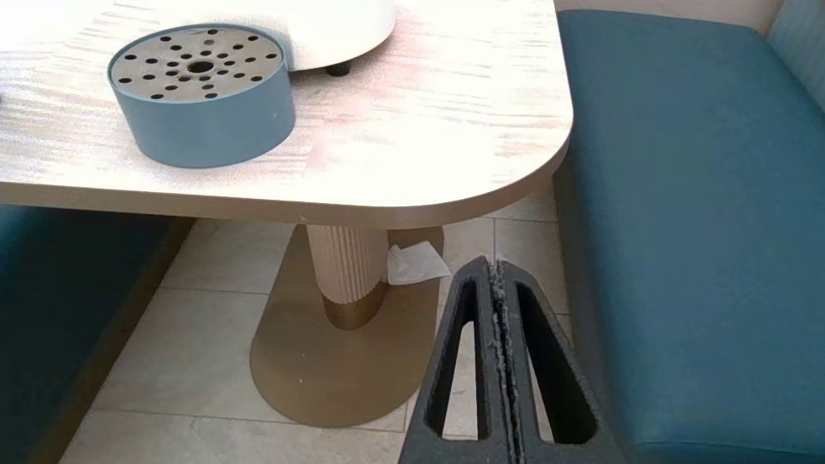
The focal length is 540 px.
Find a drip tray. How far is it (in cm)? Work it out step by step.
Location: (200, 98)
Edges: (120, 106), (289, 85)
Span in pixels = √((289 − 120)² + (106 − 85)²) = 170 px
Actual span ≈ 11.1 cm
Depth = focal length × actual span / span in pixels = 540 × 11.1 / 170 = 35.3 cm
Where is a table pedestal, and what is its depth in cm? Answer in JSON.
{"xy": [349, 274], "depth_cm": 108.3}
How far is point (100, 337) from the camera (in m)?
1.03
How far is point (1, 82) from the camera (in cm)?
43.8
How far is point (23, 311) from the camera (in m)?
0.82
